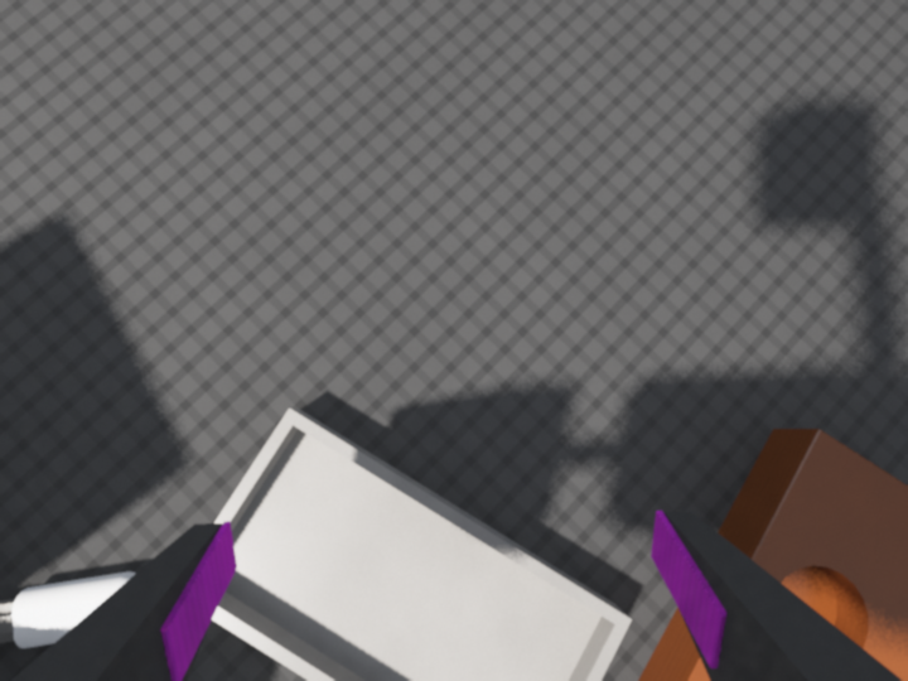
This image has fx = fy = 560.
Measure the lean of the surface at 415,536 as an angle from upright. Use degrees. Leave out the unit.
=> 90
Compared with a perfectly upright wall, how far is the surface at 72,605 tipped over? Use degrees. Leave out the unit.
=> 87
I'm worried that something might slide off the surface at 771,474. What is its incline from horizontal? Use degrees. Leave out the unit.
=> 90
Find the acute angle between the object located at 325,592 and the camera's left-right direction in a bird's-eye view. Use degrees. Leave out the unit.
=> 31
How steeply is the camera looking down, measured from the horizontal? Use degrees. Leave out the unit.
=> 81
